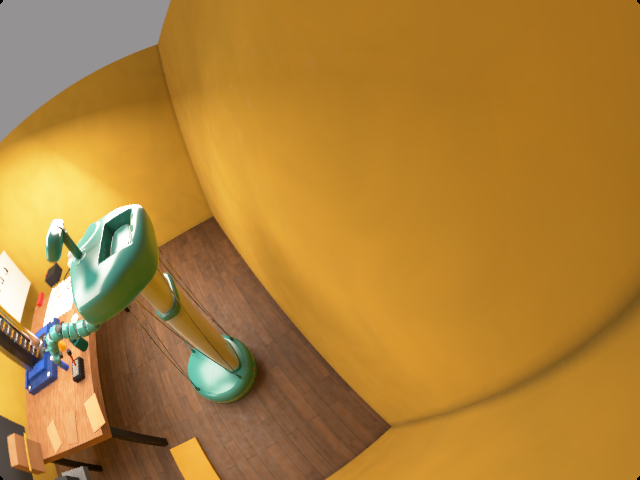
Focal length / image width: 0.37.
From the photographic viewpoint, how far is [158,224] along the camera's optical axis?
2637mm

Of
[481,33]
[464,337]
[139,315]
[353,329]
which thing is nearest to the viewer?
[481,33]

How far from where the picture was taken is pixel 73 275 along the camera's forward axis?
0.52 meters

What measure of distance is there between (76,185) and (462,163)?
3274mm

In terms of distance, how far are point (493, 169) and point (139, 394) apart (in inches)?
101.54

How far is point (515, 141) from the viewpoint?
0.17m

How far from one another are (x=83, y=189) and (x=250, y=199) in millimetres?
2500

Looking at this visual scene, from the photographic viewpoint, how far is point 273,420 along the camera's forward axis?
1.32 metres

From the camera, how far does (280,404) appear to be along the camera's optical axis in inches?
55.65

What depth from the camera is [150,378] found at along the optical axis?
1504mm

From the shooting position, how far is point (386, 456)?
62.6cm

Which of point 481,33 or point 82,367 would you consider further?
point 82,367

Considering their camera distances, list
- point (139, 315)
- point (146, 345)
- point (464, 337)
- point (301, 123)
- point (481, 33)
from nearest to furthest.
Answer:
point (481, 33) < point (464, 337) < point (301, 123) < point (146, 345) < point (139, 315)

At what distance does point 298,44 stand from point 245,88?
0.30 meters

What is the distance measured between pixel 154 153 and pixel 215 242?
1331 millimetres

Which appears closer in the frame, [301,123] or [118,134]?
[301,123]

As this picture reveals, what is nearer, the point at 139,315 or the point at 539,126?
the point at 539,126

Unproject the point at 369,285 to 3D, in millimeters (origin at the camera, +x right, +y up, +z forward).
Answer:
(119, -109, 561)

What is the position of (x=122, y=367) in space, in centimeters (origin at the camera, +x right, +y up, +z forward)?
(-193.7, -125.0, 154.0)

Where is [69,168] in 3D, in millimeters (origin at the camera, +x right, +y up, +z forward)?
(-2746, 784, 1497)

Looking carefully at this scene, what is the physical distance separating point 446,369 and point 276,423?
1.43 metres

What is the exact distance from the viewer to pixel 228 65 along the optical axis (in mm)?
564

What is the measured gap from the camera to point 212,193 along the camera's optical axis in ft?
6.95
